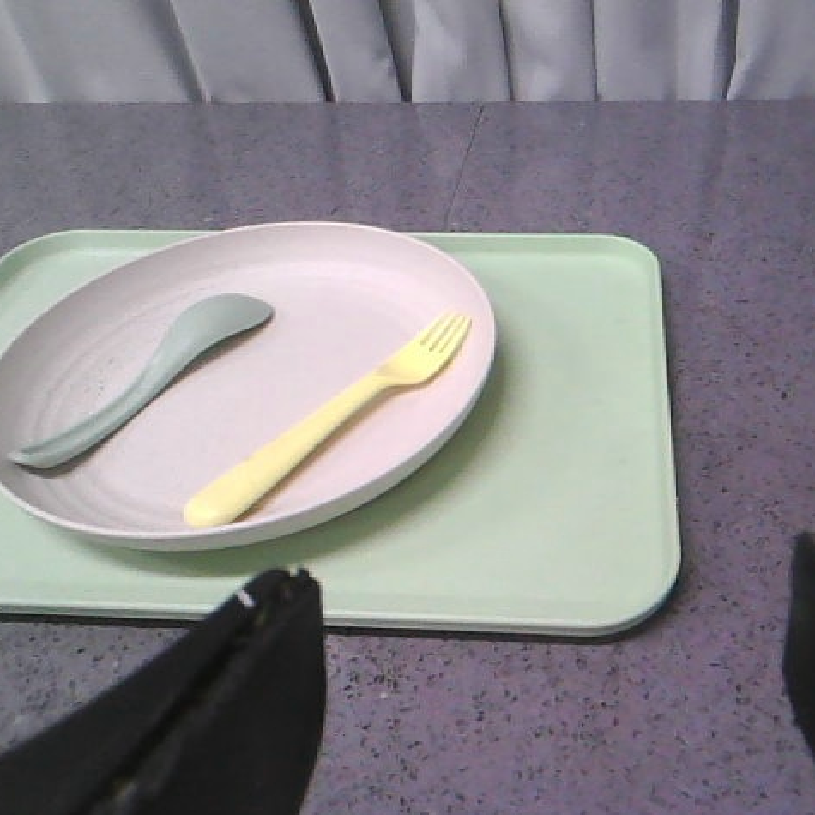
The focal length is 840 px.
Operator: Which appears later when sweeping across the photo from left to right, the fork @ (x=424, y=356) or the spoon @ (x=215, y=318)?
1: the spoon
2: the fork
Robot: 2
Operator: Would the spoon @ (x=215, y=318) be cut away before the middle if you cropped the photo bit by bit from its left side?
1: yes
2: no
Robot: 1
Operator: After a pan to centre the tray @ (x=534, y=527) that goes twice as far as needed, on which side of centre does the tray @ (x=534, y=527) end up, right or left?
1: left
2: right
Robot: 1
